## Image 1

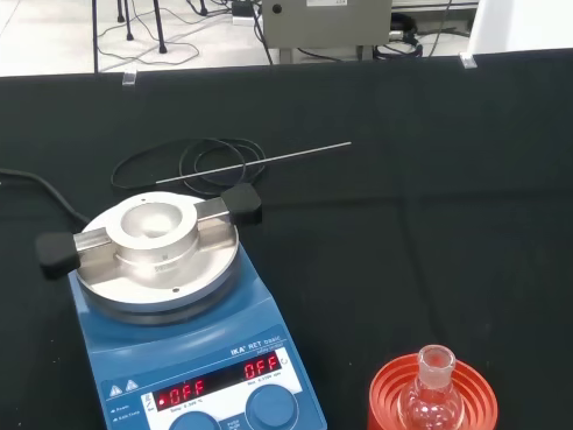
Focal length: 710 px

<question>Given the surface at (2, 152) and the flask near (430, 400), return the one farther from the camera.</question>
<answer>The surface at (2, 152).</answer>
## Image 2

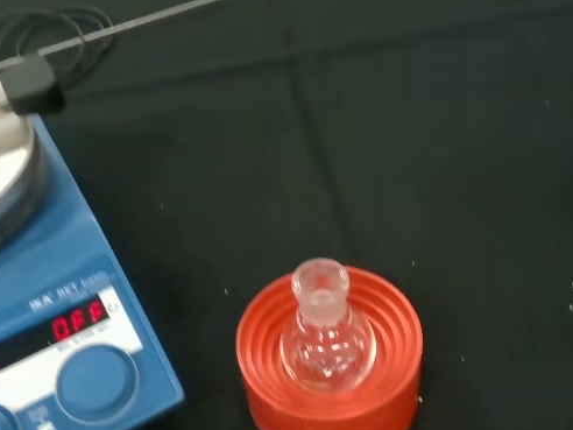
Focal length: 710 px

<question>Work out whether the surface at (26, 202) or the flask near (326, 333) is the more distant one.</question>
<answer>The surface at (26, 202).</answer>
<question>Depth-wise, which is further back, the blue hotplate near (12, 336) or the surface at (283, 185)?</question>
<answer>The surface at (283, 185).</answer>
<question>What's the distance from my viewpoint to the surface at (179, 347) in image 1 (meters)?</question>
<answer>Approx. 0.571 meters.</answer>
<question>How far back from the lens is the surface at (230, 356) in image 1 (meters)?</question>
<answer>Approx. 0.569 meters.</answer>
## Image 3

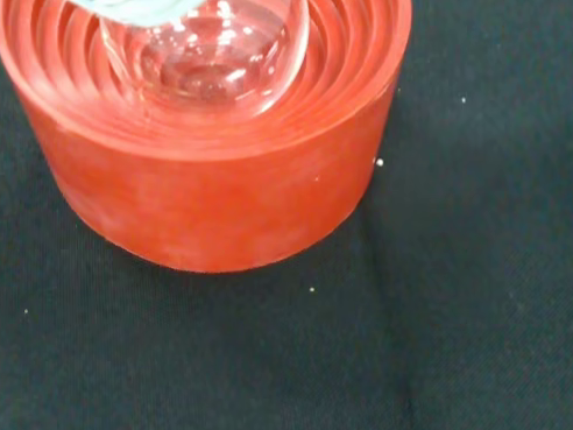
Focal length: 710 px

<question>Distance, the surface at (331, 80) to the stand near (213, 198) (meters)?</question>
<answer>Approx. 0.041 meters.</answer>
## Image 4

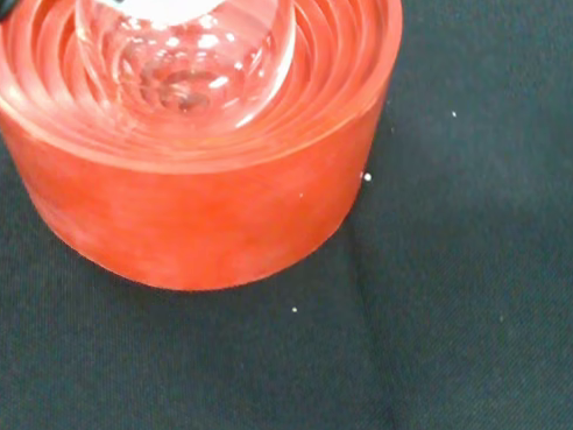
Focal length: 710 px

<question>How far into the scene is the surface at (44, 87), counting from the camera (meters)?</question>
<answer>Approx. 0.153 meters.</answer>
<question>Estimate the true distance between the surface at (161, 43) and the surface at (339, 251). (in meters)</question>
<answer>Approx. 0.068 meters.</answer>
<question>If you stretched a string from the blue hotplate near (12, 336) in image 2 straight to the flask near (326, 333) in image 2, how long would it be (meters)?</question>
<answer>Approx. 0.167 meters.</answer>
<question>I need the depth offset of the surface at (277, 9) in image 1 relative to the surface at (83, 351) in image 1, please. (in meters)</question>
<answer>Approx. 1.738 meters.</answer>
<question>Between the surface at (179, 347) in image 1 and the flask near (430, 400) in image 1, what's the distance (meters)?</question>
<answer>Approx. 0.200 meters.</answer>
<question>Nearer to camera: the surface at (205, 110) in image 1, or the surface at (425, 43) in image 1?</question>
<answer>The surface at (205, 110) in image 1.</answer>
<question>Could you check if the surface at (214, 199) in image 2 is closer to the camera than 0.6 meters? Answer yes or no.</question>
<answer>Yes.</answer>
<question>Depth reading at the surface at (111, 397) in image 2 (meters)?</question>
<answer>Approx. 0.357 meters.</answer>
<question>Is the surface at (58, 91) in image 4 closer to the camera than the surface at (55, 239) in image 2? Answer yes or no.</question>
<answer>Yes.</answer>
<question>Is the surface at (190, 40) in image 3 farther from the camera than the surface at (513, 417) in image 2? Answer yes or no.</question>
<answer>No.</answer>
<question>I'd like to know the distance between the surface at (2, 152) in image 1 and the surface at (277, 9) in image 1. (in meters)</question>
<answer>Approx. 1.634 meters.</answer>
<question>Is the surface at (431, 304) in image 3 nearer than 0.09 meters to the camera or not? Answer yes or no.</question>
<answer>No.</answer>
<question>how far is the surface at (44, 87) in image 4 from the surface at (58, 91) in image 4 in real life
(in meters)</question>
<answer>Approx. 0.004 meters.</answer>
